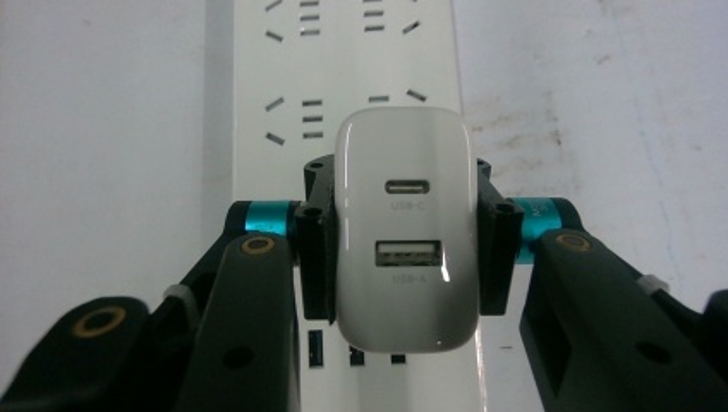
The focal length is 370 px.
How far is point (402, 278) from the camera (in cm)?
8.8
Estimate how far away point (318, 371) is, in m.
0.126
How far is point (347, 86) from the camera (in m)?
0.141
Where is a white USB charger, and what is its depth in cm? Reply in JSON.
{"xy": [406, 227], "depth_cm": 9.0}
